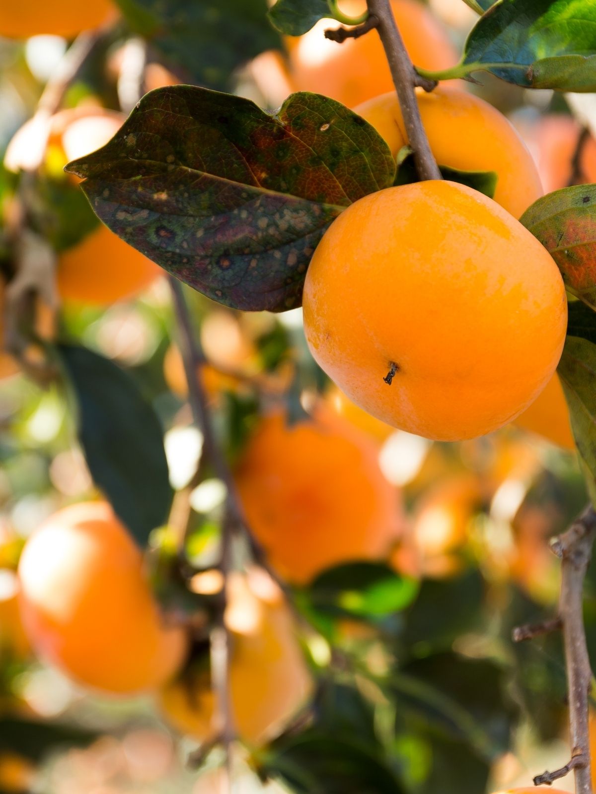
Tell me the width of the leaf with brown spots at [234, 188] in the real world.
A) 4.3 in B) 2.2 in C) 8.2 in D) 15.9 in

B

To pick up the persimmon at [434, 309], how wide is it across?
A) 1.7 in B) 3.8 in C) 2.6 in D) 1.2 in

C

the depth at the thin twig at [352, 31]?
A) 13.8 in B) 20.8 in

A

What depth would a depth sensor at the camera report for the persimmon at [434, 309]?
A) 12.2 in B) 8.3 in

A

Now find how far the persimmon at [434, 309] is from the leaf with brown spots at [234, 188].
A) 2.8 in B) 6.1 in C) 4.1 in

A

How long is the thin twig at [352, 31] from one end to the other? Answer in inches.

0.6 in.

